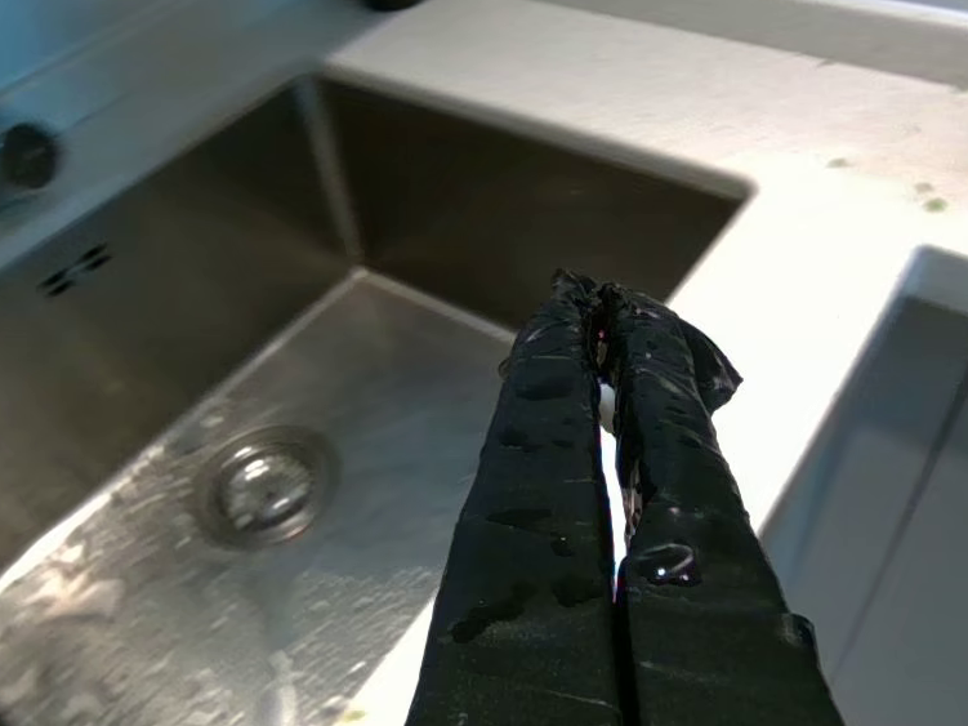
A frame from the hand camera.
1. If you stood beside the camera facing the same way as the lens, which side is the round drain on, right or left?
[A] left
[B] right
[A] left
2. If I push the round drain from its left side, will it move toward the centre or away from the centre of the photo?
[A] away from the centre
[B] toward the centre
[B] toward the centre
